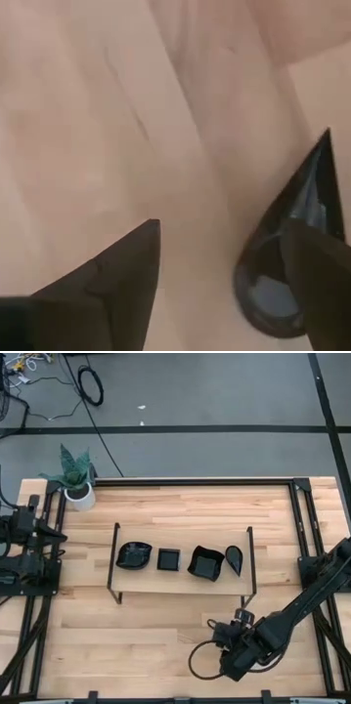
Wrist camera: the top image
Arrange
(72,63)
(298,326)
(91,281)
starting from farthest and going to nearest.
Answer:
(72,63) → (298,326) → (91,281)

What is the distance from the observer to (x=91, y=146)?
0.166 m

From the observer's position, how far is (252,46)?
0.510 ft

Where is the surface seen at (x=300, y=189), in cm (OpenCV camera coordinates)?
(5.8, 0.7, 14.3)

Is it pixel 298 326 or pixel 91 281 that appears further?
pixel 298 326

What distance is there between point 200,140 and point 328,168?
0.062 m

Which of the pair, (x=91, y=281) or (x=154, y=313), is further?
(x=154, y=313)

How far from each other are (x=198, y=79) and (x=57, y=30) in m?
0.079

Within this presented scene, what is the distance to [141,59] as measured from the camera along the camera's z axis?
0.534 ft

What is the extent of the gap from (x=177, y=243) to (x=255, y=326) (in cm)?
5.5

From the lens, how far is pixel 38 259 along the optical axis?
17.0 cm

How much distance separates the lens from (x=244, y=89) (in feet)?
0.512

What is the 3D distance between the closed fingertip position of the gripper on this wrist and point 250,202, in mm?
52

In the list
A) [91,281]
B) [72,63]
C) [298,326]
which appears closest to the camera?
[91,281]

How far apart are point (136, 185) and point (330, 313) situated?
0.110 metres

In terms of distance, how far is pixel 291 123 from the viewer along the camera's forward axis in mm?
153

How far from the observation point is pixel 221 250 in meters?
0.157

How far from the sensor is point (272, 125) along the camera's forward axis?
154 millimetres

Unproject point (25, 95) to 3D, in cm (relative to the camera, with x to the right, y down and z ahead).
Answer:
(-7.9, -4.2, 17.1)

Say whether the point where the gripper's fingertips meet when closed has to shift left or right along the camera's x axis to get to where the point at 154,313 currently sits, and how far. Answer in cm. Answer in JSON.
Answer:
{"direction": "left", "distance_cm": 2.7}

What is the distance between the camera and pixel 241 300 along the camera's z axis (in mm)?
151

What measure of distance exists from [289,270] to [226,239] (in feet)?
0.201

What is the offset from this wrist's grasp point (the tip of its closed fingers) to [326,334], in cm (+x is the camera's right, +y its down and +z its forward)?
(2.1, 2.0, -3.3)

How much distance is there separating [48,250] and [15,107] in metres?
0.077

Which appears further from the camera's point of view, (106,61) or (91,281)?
(106,61)

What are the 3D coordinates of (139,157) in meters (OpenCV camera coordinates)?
(-0.018, -0.009, 0.163)

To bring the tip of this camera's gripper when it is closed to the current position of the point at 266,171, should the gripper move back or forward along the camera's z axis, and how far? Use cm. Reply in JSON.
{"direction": "forward", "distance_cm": 4.6}
